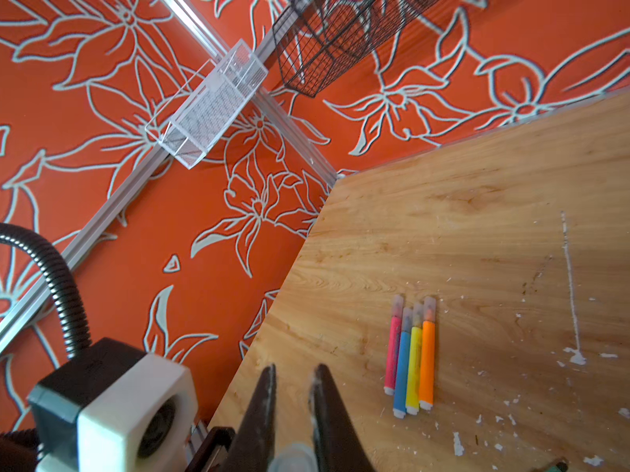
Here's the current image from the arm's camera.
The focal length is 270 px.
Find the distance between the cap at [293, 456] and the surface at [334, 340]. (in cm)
My estimate is 44.1 centimetres.
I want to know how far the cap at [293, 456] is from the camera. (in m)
Its depth is about 0.065 metres.
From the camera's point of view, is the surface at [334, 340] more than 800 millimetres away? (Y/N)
N
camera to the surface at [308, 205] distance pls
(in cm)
Depth: 84.7 centimetres.
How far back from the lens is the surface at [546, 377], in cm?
Maybe 28.1 centimetres.
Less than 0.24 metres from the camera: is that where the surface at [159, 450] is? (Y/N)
Y
